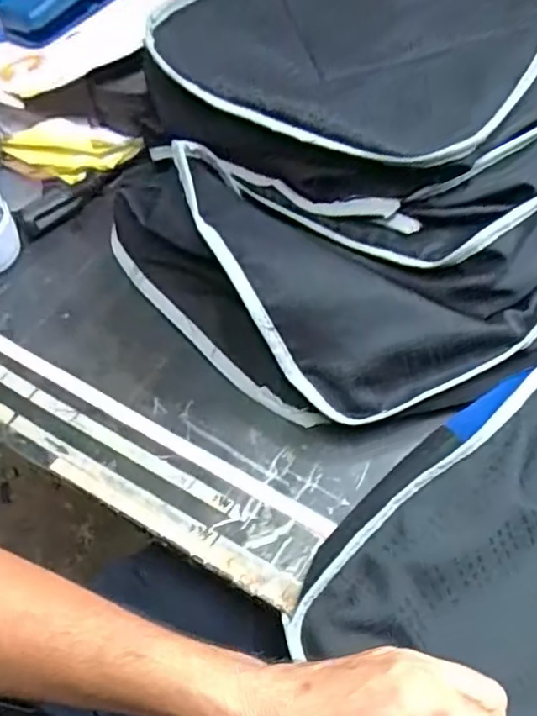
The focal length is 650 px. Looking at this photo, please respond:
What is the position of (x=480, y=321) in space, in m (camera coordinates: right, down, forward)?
(0.167, -0.021, 0.517)

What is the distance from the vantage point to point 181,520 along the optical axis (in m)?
0.483

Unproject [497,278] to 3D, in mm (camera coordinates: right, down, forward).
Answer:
(177, -53, 513)

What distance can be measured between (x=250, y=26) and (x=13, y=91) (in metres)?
0.246

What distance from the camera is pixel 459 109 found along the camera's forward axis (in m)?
0.530

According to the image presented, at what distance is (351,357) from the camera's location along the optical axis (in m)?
0.501

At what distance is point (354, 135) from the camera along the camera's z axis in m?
0.527

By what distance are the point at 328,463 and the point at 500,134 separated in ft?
0.933

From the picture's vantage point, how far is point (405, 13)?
64.4 cm

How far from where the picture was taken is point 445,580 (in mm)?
390

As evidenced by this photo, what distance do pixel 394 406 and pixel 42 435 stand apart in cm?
28.3

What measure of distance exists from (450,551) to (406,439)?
132 mm

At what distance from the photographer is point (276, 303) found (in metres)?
0.503

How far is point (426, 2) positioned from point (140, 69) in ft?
0.873

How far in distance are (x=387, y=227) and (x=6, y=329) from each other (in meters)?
0.341

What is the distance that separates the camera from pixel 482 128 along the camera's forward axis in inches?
20.22

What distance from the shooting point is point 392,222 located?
543 millimetres

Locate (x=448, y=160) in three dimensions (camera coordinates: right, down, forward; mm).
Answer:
(134, -134, 512)
